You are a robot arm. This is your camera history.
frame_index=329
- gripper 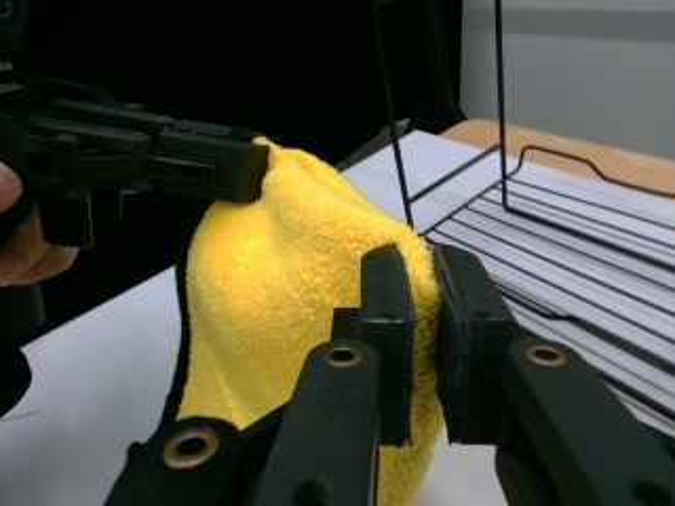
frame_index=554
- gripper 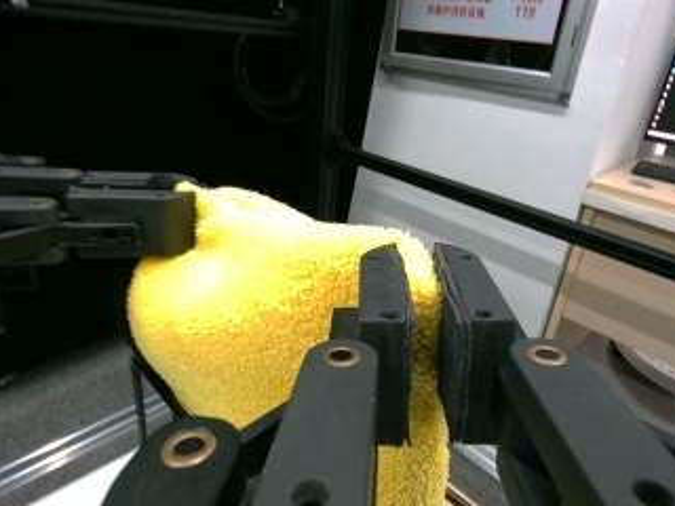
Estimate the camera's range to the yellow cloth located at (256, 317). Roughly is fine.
The distance from the camera to the yellow cloth located at (256, 317) comes out to 0.15 meters.
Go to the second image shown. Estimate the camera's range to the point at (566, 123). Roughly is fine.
The point at (566, 123) appears at a camera distance of 1.14 meters.
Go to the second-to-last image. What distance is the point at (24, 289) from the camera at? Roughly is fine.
The depth of the point at (24, 289) is 0.22 meters.
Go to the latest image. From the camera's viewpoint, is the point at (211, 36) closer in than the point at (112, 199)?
Nope
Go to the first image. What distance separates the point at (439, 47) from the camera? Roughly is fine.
Judging by eye, the point at (439, 47) is 1.39 meters from the camera.
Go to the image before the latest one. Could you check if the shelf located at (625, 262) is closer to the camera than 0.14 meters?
Nope
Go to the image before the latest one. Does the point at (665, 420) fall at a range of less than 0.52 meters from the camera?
Yep
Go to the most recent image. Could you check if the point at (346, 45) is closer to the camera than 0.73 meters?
Nope
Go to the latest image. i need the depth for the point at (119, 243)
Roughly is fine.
In camera coordinates, the point at (119, 243) has a depth of 0.17 meters.
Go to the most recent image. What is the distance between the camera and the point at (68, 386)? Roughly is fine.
Relative to the camera, the point at (68, 386) sits at a depth of 1.46 meters.
